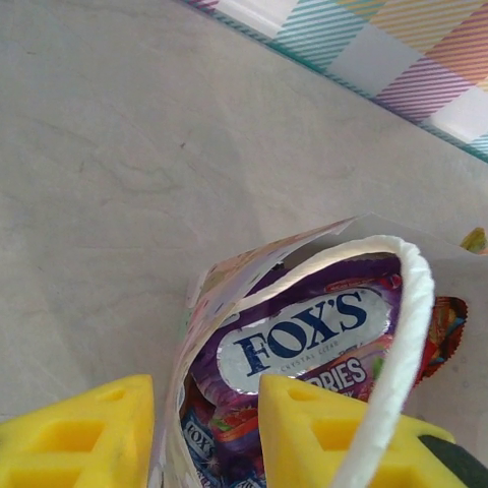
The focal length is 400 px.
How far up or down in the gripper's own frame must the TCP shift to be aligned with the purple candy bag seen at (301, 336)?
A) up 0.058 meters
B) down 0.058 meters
B)
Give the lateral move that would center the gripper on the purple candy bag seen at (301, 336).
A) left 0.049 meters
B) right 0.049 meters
B)
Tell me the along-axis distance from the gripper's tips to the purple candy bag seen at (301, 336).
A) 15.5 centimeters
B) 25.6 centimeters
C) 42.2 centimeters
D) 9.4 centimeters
D)
